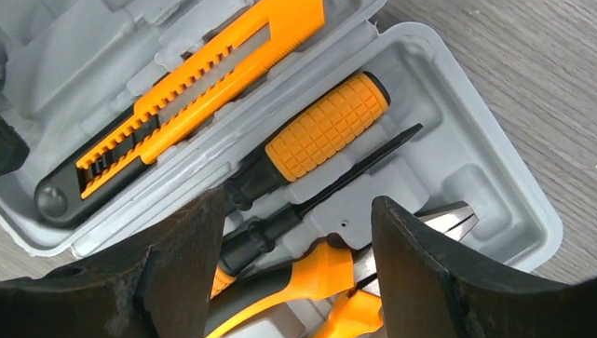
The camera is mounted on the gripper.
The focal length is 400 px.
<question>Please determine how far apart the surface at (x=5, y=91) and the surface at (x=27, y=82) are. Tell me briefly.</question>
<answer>Around 1.1 centimetres, point to point.</answer>
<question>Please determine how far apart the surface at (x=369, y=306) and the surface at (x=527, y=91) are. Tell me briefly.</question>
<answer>I'd say 12.1 centimetres.</answer>
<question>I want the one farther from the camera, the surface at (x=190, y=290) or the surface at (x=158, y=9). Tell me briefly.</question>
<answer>The surface at (x=158, y=9) is the farther one.</answer>
